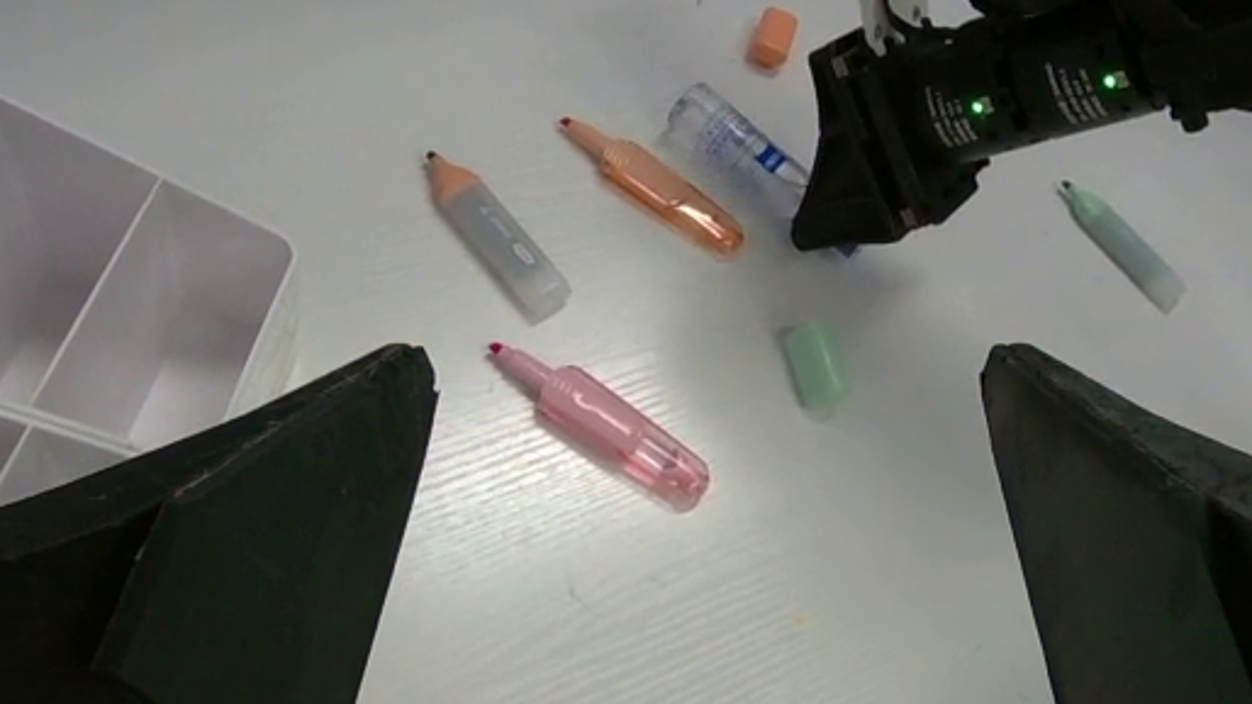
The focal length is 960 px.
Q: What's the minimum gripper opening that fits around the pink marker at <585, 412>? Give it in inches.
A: Best guess: 1.0 inches.
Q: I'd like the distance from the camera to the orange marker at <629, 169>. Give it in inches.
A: That's 19.9 inches.
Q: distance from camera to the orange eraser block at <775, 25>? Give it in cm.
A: I'd say 60.1 centimetres.
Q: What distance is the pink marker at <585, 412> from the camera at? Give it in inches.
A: About 16.6 inches from the camera.
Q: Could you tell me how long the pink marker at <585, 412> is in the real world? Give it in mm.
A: Probably 115 millimetres.
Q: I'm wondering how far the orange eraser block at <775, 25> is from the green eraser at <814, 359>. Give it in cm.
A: About 23.3 centimetres.
